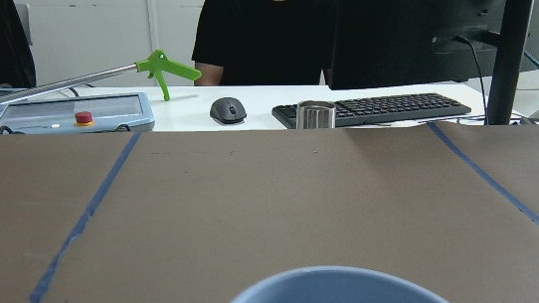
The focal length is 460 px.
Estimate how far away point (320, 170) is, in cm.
50.7
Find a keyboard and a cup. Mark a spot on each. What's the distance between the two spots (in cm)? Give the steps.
Keyboard: at (430, 104), depth ≈ 105.6 cm
Cup: at (314, 114), depth ≈ 66.0 cm
Gap across the image ≈ 29.3 cm
Depth gap = 105.6 − 66.0 = 39.6 cm
Distance = √(gap across the image² + depth gap²) = √(29.3² + 39.6²) = 49.3 cm
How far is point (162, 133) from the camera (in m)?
0.60
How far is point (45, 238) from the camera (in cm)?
37.2
